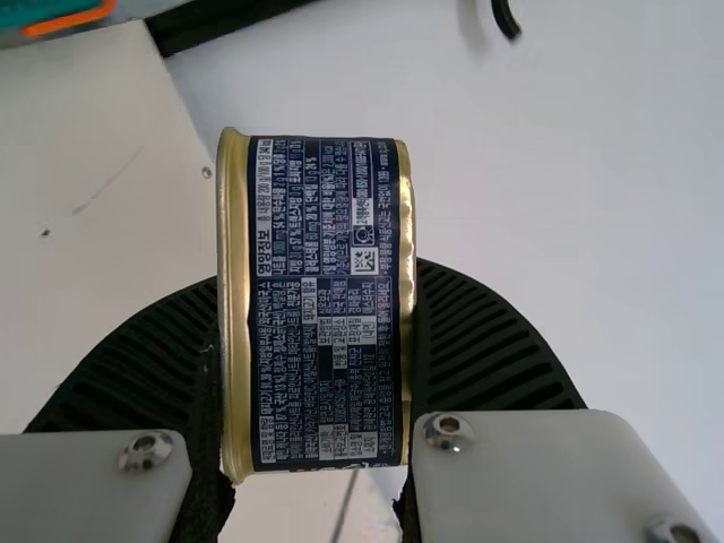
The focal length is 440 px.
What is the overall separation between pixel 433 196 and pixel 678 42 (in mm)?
294

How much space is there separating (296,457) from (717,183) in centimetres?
58.1

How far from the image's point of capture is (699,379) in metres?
0.62

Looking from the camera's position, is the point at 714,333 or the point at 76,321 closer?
the point at 76,321

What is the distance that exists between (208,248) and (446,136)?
0.33 m

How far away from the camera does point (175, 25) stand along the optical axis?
506mm

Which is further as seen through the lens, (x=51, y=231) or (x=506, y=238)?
(x=506, y=238)

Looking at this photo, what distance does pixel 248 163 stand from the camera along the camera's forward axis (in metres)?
0.10

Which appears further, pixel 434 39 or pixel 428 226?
pixel 428 226

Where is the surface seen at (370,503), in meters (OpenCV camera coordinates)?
(0.018, 0.516, 0.944)

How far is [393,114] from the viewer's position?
53.8cm

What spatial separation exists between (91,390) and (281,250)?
4.7 cm

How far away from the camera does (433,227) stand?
615 millimetres

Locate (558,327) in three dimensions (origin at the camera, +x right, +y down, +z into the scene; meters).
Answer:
(0.286, 0.092, 0.640)

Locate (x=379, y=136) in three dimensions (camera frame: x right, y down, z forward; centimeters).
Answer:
(2.2, -16.2, 55.7)

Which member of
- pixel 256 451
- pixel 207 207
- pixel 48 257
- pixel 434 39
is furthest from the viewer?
pixel 207 207

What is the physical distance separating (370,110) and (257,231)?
47.7 cm

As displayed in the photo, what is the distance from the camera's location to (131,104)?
0.47 metres

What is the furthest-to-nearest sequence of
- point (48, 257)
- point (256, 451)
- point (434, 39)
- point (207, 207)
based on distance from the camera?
point (207, 207), point (434, 39), point (48, 257), point (256, 451)

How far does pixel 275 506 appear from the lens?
656 millimetres

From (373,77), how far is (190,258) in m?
0.31

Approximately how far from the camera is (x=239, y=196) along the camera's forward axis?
0.10 metres

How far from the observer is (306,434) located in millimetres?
105
